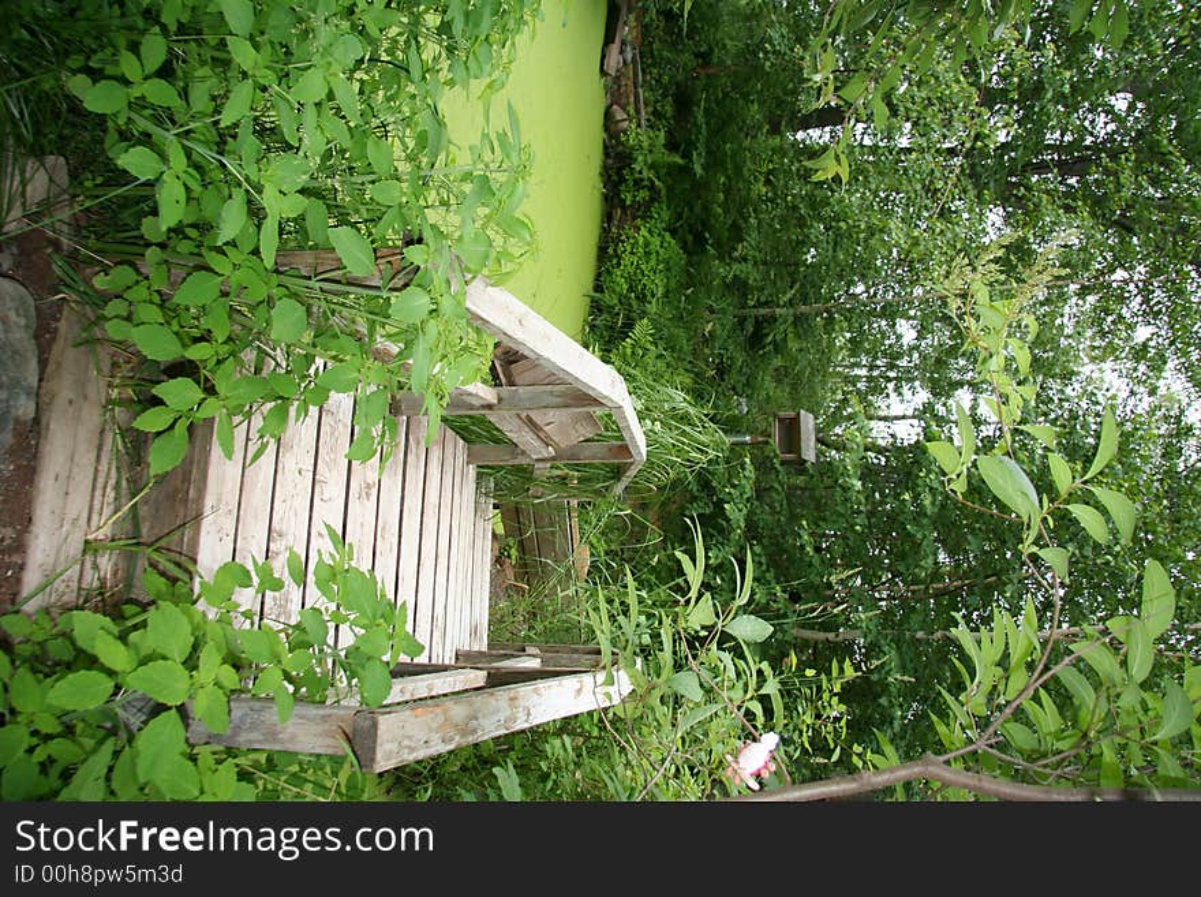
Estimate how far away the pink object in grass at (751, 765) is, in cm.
120.6
